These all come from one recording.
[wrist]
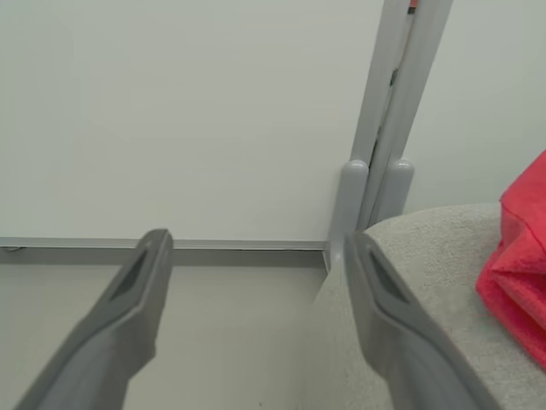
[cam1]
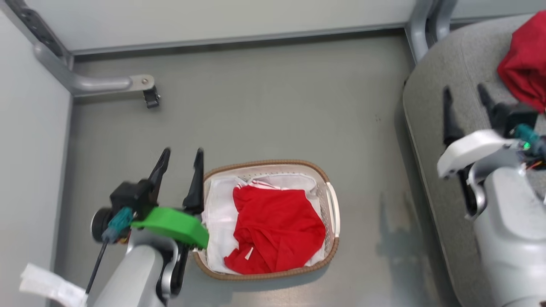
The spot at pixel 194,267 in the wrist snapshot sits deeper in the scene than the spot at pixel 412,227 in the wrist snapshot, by 15 inches.
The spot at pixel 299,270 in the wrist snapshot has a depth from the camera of 30 inches.
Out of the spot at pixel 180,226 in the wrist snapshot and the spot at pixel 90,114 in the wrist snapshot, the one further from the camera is the spot at pixel 180,226 in the wrist snapshot.
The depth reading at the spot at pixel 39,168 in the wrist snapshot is 23 inches.
